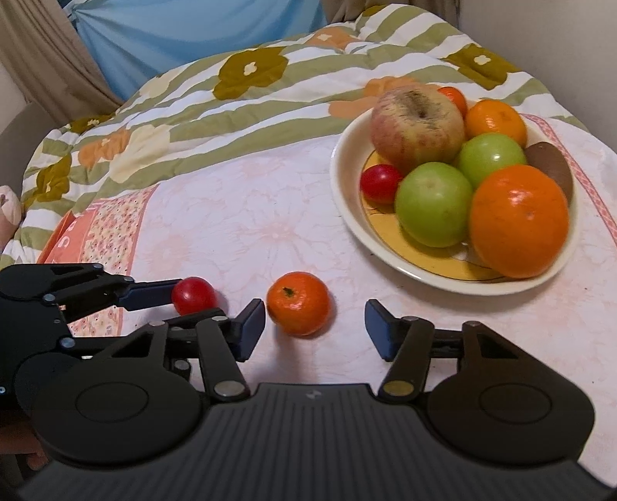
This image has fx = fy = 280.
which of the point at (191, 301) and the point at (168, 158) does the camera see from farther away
the point at (168, 158)
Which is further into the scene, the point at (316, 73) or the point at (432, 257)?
the point at (316, 73)
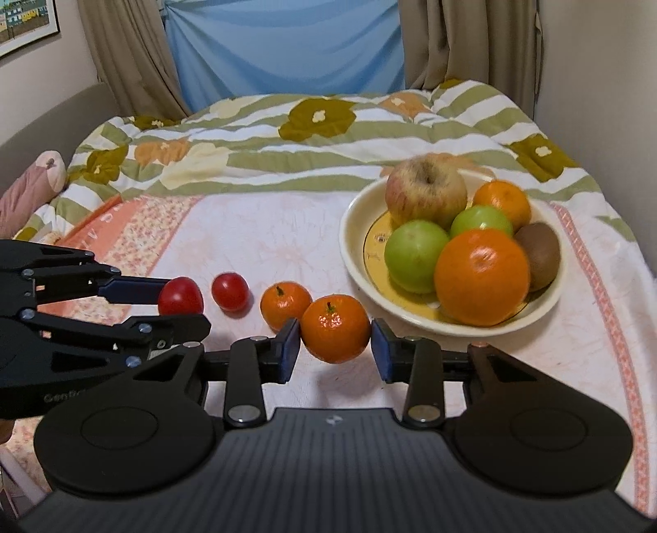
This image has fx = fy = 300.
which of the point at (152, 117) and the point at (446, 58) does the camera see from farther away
the point at (152, 117)
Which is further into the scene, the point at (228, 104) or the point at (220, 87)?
the point at (220, 87)
